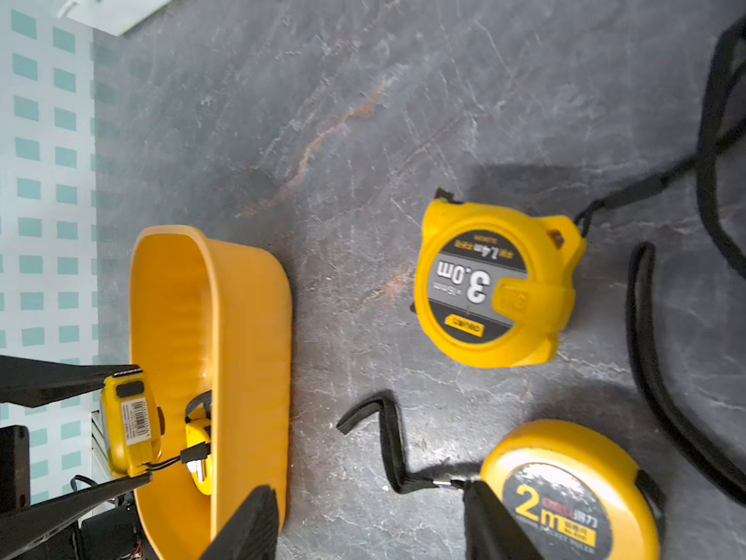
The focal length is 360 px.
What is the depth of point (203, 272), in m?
0.337
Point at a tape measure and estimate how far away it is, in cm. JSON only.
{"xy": [493, 287], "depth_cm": 13.1}
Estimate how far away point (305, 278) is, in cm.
25.4
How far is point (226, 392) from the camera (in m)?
0.212
